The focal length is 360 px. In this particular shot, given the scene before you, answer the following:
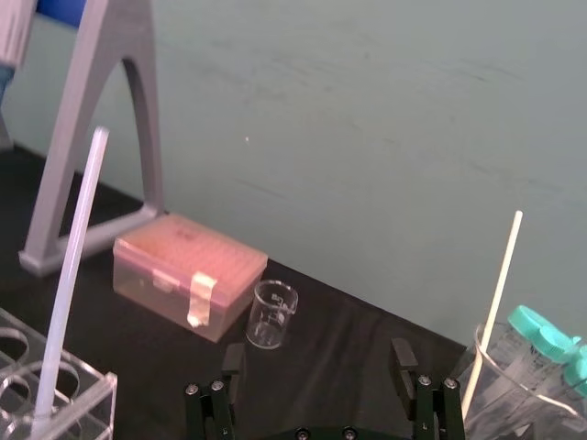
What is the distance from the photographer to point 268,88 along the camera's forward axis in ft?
2.184

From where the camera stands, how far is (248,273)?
32.6 centimetres

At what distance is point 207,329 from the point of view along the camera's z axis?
0.307 metres

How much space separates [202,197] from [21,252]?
465 millimetres

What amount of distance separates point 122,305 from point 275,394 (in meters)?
0.155

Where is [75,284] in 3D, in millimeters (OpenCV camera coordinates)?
(-200, 53, 324)

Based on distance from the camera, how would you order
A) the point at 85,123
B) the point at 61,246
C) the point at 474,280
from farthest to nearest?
the point at 474,280
the point at 61,246
the point at 85,123

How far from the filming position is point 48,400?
0.169 metres

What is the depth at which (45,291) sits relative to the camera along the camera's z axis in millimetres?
307

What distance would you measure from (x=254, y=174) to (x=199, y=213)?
6.73 inches

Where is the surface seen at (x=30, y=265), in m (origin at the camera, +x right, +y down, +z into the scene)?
(-0.235, 0.035, 0.315)

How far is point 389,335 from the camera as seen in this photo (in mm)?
385

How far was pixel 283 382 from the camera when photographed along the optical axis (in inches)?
11.56

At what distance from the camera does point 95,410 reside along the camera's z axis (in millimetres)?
174

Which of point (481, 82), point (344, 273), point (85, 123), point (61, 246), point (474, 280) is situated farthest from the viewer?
point (344, 273)

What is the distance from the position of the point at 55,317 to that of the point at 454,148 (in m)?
0.594

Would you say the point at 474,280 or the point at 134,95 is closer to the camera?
the point at 134,95

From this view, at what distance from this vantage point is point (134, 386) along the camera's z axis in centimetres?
25.5

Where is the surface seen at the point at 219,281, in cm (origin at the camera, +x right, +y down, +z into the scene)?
(-6.4, 4.7, 30.1)

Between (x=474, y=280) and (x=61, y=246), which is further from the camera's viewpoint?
(x=474, y=280)

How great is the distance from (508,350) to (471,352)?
2.6 centimetres

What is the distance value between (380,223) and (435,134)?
184 millimetres

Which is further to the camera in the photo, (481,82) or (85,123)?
(481,82)
